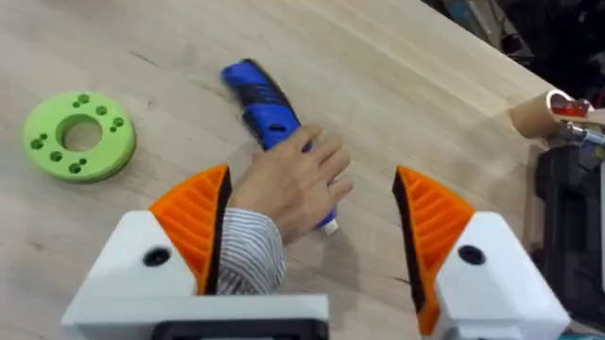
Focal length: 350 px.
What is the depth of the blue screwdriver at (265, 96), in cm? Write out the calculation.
Physical size ≈ 4.0 cm
Edges: (243, 111), (278, 88)
Size in the image = √((278 − 243)² + (111 − 88)²) = 42 px
Depth = focal length × physical size / size in the image = 350 × 4.0 / 42 = 33.3 cm
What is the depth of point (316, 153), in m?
0.313
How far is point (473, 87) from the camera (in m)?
0.434
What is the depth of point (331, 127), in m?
0.386
